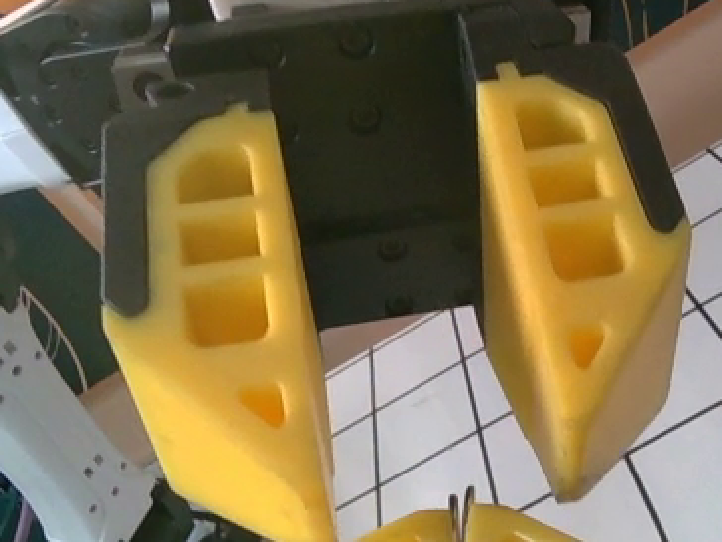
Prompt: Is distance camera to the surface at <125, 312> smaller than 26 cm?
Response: Yes

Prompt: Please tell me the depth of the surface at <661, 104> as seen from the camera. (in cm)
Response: 78.0 cm

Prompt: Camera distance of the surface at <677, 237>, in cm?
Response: 10.7 cm

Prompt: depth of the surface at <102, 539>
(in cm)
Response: 54.2 cm

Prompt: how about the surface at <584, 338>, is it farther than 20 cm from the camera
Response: No

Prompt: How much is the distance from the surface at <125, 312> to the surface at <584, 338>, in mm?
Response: 60 mm

